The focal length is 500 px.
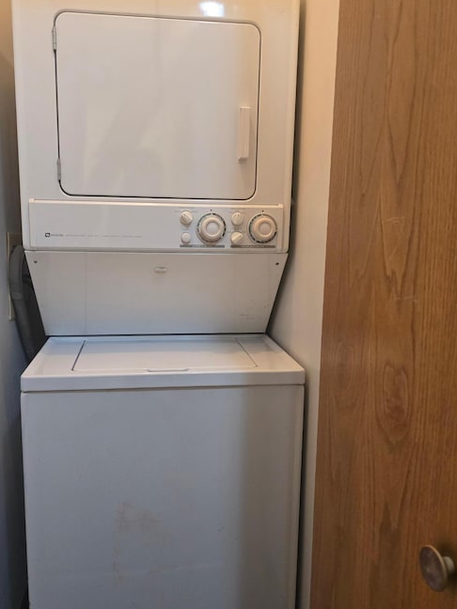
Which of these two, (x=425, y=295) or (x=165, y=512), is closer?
(x=425, y=295)

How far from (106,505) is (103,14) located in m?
1.37

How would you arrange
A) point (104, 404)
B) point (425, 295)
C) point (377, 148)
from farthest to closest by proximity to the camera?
1. point (104, 404)
2. point (377, 148)
3. point (425, 295)

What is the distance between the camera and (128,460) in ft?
4.50

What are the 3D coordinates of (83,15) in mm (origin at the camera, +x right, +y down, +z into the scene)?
(-402, -798, 1375)

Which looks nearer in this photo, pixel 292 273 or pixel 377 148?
pixel 377 148

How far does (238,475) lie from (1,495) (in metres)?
0.76

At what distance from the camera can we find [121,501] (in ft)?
4.53

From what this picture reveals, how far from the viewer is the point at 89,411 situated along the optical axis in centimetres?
134

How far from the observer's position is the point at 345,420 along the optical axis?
2.88 ft

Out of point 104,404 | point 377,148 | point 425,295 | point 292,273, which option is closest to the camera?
point 425,295

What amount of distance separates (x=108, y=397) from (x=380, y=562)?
0.83 meters

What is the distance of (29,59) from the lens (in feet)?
4.49

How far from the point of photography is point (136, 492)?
1386 mm

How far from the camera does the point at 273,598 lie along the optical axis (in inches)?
59.1

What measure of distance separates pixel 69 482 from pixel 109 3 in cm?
134

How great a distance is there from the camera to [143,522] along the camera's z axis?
1399 millimetres

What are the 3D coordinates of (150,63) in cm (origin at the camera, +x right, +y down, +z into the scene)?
(-22, -69, 143)

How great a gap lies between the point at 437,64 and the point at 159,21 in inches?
40.8

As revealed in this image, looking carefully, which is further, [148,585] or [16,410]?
[16,410]

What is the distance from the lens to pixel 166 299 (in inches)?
65.6

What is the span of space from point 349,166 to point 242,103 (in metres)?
0.74

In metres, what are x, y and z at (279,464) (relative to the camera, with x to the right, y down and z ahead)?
(0.15, 0.48, 1.46)
